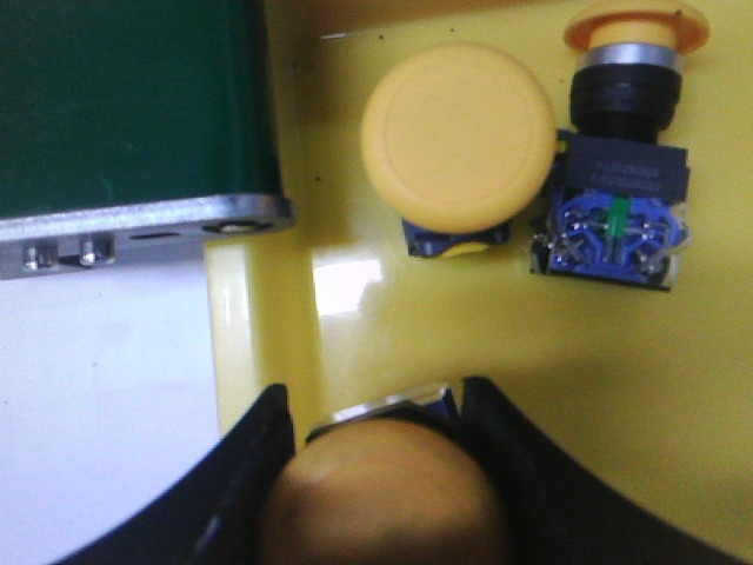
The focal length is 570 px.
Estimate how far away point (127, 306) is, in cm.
19.6
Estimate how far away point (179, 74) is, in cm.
12.4
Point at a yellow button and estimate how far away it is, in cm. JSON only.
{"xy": [459, 135], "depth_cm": 10.9}
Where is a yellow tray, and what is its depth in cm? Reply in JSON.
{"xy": [637, 377], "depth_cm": 17.9}
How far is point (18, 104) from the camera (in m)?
0.126
